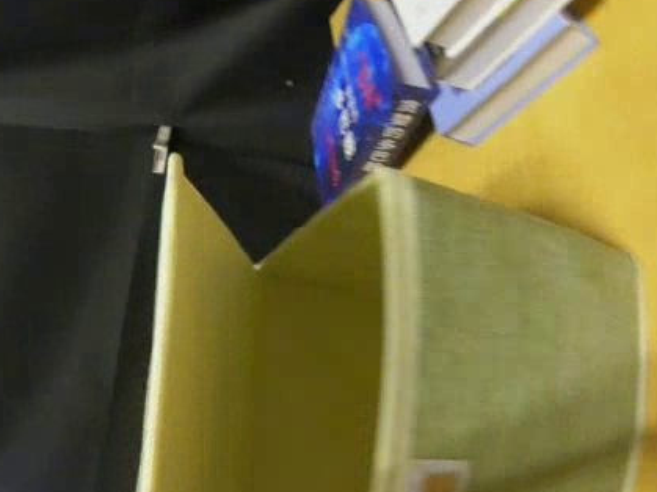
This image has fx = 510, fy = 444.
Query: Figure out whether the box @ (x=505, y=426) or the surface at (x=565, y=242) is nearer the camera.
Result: The box @ (x=505, y=426)
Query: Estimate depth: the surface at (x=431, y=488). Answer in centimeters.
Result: 17.1 cm
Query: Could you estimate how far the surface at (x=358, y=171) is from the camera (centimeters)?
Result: 51.5 cm
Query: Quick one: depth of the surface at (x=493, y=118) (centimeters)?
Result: 37.9 cm
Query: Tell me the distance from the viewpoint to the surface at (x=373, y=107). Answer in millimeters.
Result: 451 mm
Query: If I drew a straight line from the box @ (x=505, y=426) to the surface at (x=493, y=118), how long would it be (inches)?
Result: 10.8 in
